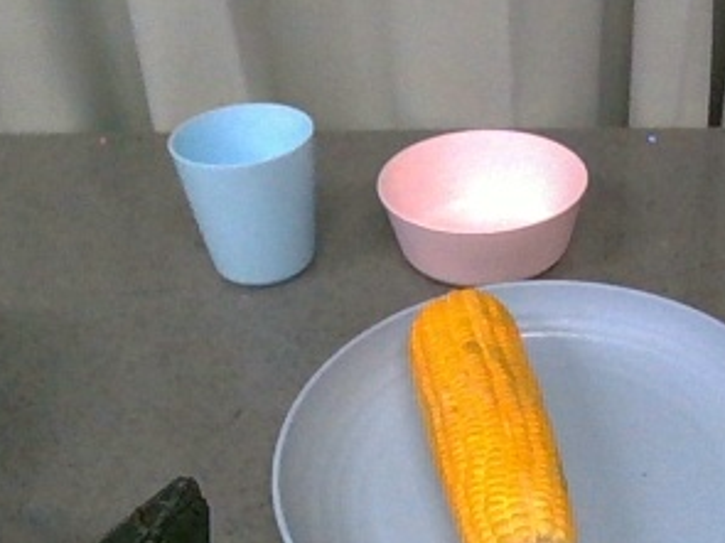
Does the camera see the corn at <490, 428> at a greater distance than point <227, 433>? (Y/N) N
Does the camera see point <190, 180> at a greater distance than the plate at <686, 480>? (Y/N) Y
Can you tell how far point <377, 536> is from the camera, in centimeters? 38.6 centimeters
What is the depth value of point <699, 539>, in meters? 0.364 meters
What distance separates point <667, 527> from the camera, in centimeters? 37.2 centimeters
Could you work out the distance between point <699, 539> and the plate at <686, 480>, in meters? 0.032 meters
